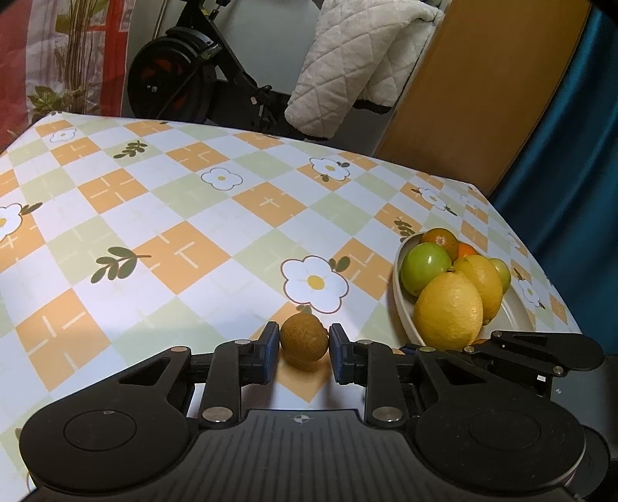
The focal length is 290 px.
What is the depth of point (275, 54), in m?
1.021
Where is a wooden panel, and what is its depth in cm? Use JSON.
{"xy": [475, 97], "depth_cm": 47.3}
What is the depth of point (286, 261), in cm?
23.2
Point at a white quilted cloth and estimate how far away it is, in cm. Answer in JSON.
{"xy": [359, 66], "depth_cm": 60.0}
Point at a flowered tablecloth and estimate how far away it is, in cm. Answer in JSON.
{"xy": [174, 216], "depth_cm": 22.4}
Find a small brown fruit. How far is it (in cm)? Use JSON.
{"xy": [304, 340], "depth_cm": 14.5}
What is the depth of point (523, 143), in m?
0.495
